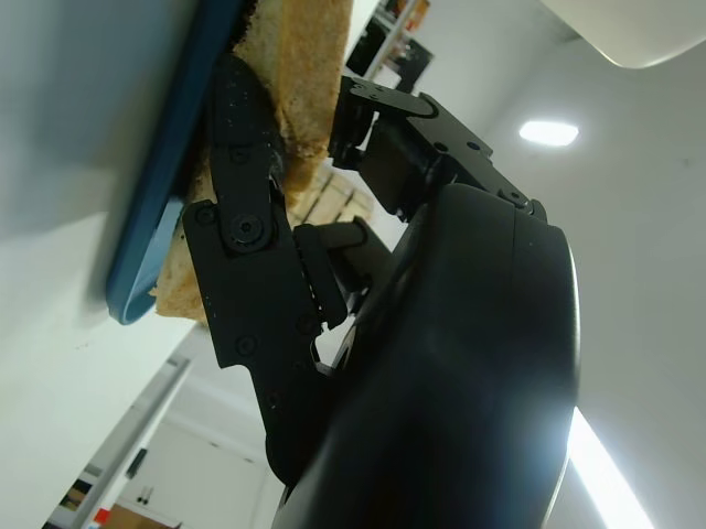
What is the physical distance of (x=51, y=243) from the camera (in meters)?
0.10

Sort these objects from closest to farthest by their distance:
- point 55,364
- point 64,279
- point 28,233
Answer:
point 28,233, point 64,279, point 55,364

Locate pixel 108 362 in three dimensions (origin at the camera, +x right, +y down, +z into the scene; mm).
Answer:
(-172, 74, 243)

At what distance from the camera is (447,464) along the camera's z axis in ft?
0.16

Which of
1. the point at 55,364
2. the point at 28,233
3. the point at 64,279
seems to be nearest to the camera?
the point at 28,233

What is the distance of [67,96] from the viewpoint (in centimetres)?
7.1

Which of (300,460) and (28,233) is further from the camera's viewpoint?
(28,233)

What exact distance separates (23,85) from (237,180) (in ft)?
0.14

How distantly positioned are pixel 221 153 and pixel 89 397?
26.7 centimetres

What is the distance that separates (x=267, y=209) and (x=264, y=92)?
3.7 centimetres

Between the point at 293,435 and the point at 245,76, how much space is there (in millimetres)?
89

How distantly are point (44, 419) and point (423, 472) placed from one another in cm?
23.5

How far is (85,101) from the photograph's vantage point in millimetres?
78

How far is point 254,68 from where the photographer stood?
0.299ft

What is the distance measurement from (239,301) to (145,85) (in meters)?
0.07

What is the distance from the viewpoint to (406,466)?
0.165 ft

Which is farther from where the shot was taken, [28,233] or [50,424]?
[50,424]

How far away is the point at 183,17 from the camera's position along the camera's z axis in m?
0.09

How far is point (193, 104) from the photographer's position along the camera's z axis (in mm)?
104

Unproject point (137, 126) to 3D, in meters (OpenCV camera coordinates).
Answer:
(-0.063, -0.041, 0.102)

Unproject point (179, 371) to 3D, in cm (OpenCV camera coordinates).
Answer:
(-74.0, 50.2, 149.6)

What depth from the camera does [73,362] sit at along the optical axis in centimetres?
17.7
